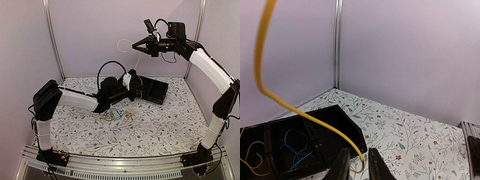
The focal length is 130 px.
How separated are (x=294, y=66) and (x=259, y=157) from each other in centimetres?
38.0

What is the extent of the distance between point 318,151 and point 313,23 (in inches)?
20.33

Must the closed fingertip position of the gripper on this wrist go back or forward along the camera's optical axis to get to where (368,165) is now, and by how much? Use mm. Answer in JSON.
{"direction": "back", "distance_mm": 26}

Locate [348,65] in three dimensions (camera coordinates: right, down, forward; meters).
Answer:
(-0.057, -0.125, 0.703)

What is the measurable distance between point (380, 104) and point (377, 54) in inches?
9.49

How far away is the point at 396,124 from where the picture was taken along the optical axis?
0.470 meters

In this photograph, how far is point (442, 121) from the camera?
53.4cm

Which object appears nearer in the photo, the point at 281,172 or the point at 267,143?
the point at 281,172

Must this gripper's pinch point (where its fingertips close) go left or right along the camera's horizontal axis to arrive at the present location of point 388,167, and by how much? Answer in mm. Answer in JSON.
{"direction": "right", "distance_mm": 81}

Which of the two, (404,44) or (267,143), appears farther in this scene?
(404,44)

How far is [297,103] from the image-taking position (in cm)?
55.8

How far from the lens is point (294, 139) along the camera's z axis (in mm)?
354

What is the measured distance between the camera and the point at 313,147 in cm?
27.6

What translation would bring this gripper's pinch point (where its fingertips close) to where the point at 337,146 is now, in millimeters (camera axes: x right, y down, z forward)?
(-64, 125, 263)

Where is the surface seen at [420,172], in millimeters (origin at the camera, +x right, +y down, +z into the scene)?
(172, 234, 273)

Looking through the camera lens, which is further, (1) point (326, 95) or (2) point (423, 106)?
(1) point (326, 95)

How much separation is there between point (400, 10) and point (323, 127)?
0.569 metres

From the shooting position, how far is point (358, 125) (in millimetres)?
458

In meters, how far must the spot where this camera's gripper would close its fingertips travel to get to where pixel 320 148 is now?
0.210

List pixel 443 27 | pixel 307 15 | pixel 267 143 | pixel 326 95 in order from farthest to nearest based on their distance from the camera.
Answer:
pixel 326 95 > pixel 307 15 > pixel 443 27 > pixel 267 143

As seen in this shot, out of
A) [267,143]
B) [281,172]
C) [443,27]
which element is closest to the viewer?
[281,172]

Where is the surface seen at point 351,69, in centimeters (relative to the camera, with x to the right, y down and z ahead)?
(-3.8, -10.1, 70.1)

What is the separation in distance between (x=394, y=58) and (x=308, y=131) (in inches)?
18.31

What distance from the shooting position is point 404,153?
0.341 m

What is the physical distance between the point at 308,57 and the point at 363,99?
0.333m

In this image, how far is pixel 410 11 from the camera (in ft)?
1.469

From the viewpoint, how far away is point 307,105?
0.541m
